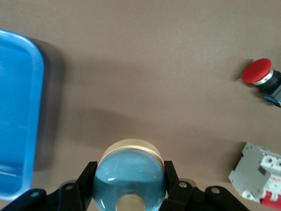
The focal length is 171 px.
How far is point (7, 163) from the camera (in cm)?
29.3
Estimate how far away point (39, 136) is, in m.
0.281
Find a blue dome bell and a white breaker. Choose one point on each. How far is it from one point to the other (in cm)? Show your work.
Blue dome bell: at (129, 175), depth ≈ 11.8 cm
White breaker: at (259, 177), depth ≈ 23.6 cm
Difference in the image plane ≈ 18.1 cm
Depth difference = 23.6 - 11.8 = 11.8 cm
Distance = sqrt(difference in the image plane^2 + depth difference^2) = sqrt(18.1^2 + 11.8^2) = 21.6 cm
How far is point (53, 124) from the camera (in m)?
0.275
